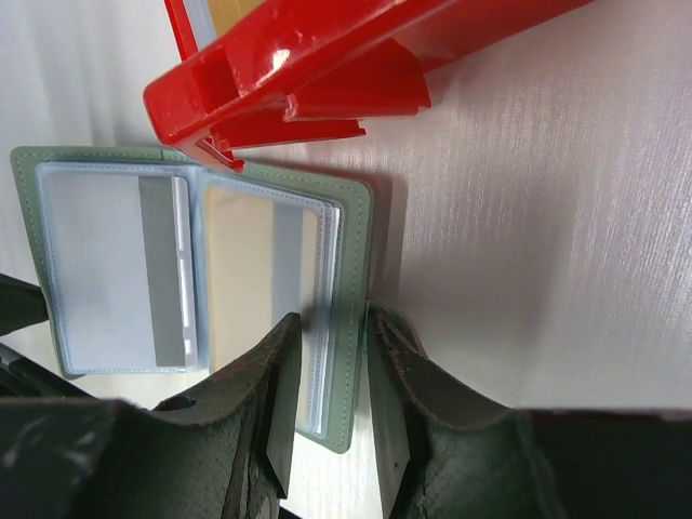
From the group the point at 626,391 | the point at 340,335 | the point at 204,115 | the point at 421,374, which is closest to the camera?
the point at 204,115

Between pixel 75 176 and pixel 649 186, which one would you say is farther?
pixel 75 176

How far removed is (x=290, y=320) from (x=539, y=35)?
0.103 m

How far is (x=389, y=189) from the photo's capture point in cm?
13.5

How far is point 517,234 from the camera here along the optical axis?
0.389ft

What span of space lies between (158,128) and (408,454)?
0.214 ft

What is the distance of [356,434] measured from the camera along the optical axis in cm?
17.2

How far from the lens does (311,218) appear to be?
140 millimetres

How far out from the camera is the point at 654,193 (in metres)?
0.100

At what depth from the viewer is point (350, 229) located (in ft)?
0.447

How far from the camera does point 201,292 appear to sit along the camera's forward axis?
0.182 meters

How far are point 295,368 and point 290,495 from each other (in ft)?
0.374

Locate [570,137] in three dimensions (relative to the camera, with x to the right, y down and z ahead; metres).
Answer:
(0.056, -0.031, 0.105)

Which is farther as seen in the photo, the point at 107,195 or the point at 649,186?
the point at 107,195

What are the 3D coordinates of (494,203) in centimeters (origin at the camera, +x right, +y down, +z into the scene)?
(4.2, -1.7, 11.9)

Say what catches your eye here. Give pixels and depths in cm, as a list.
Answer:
- grey-green card holder (195, 280): 18.2 cm
- white worktop (540, 270): 11.8 cm
- red bin (324, 65): 5.3 cm
- tan card (240, 292): 16.7 cm

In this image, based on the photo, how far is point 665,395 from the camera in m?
0.111

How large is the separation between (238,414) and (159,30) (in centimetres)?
16.3
